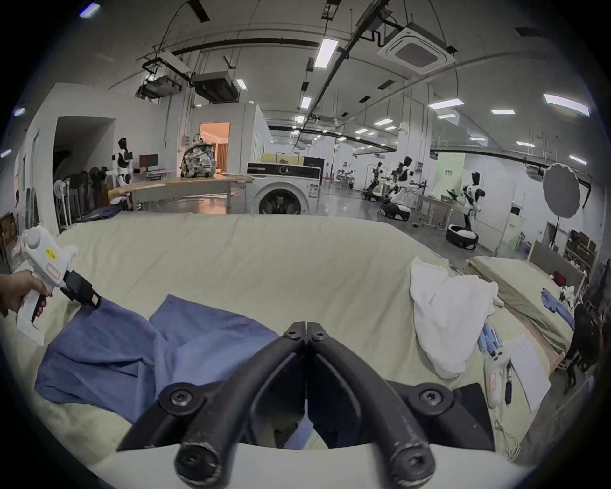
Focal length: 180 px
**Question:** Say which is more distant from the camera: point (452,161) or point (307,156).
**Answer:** point (307,156)

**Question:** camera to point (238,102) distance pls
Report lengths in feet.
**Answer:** 15

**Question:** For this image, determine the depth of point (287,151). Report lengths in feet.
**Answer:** 24

